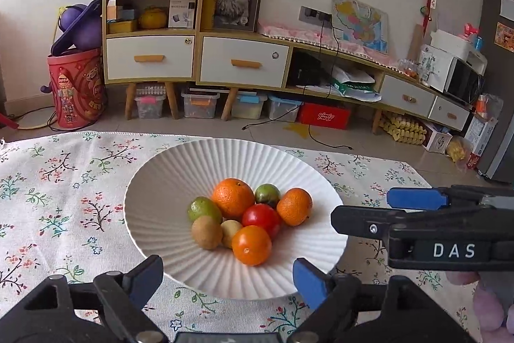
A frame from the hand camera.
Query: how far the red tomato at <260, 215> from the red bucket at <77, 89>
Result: The straight-line distance between the red tomato at <260, 215> and the red bucket at <77, 89> is 110.8cm.
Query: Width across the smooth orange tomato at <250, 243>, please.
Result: For the smooth orange tomato at <250, 243>, the width is 3.2cm.
